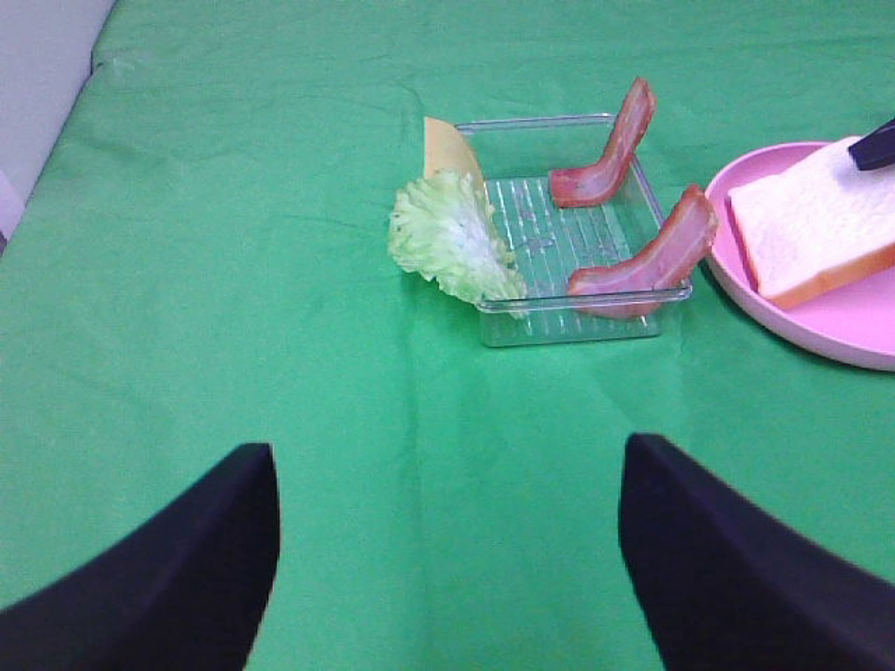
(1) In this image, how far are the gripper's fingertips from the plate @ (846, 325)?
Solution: 0.428 metres.
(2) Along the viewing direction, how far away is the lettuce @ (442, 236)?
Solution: 0.436 metres.
